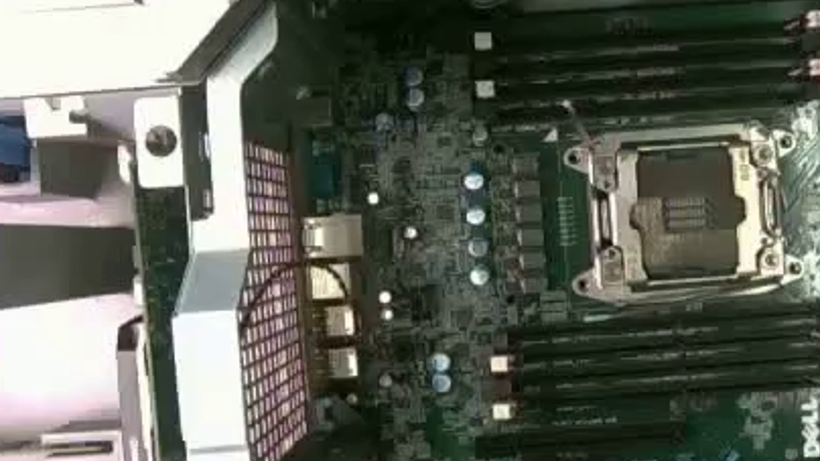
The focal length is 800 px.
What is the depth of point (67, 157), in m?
0.343
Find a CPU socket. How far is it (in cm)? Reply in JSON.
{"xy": [682, 198], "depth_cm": 35.1}
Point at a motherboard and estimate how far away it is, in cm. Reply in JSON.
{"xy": [626, 238], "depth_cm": 34.9}
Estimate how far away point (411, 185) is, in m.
0.353
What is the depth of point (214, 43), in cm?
21.1
